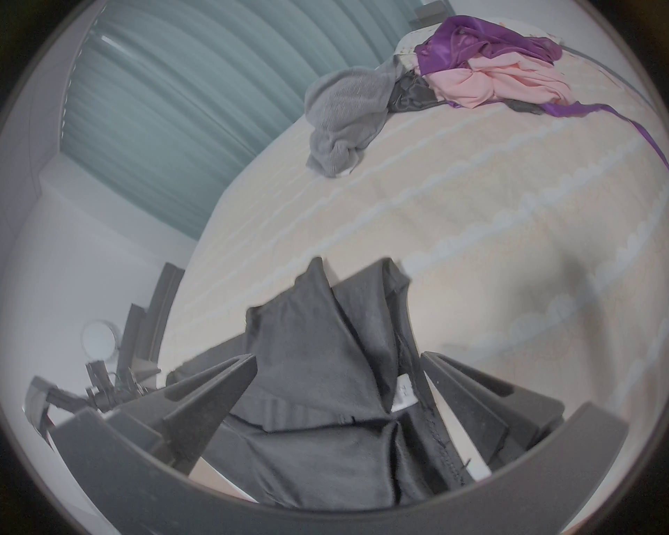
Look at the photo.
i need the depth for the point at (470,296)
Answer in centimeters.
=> 10.5 cm.
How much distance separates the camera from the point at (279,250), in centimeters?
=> 27.6 cm.
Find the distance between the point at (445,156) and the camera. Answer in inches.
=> 6.4 in.
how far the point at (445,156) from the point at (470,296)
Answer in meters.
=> 0.157 m.
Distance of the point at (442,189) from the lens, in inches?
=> 5.9 in.
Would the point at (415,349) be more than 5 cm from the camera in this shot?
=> Yes.
